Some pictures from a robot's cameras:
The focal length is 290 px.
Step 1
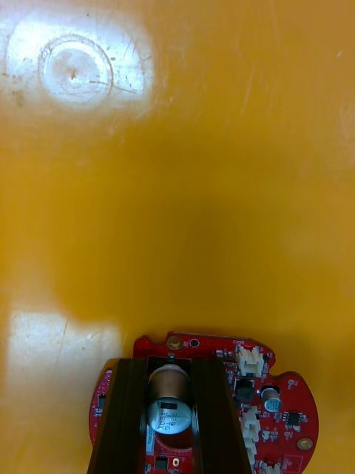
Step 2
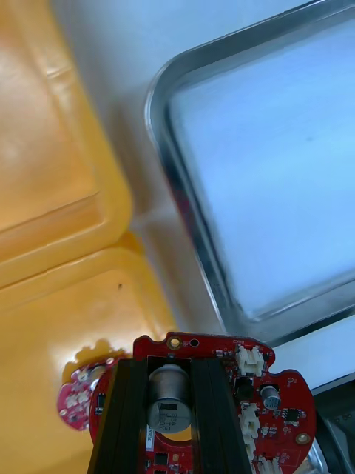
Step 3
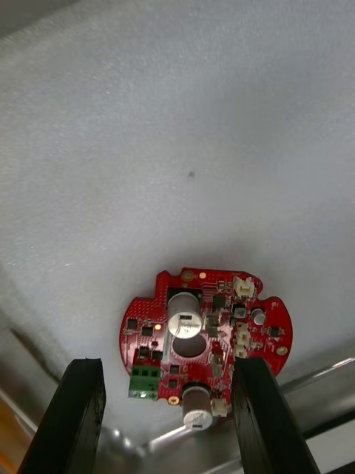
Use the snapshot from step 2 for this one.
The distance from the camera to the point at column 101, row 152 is 15 centimetres.
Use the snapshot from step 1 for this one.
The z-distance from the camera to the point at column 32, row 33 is 8 centimetres.
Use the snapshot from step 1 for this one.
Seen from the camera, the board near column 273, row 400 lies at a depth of 11 centimetres.
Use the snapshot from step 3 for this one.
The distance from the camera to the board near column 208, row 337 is 15 centimetres.
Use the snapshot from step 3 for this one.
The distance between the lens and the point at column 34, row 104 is 11 centimetres.
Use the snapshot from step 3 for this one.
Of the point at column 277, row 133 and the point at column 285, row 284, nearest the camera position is the point at column 277, row 133.
